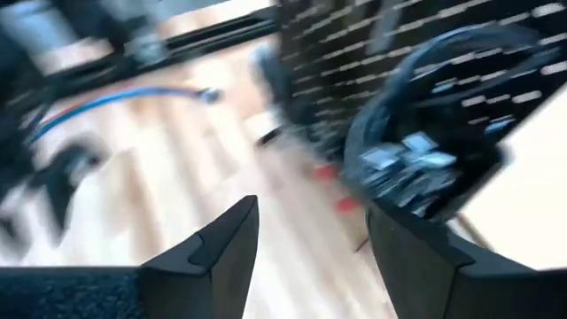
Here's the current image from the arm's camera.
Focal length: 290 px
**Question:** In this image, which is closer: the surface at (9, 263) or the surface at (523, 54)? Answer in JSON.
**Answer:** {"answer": "surface at (523, 54)"}

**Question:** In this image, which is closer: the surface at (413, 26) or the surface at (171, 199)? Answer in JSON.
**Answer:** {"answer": "surface at (413, 26)"}

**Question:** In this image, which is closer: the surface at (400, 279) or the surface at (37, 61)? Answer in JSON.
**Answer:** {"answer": "surface at (400, 279)"}

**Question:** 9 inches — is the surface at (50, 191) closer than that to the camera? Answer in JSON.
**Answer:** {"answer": false}

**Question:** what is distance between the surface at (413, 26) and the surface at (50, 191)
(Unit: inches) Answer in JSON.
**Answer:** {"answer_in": 16.0}

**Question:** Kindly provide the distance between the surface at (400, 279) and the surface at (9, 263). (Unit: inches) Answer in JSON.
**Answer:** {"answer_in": 23.0}

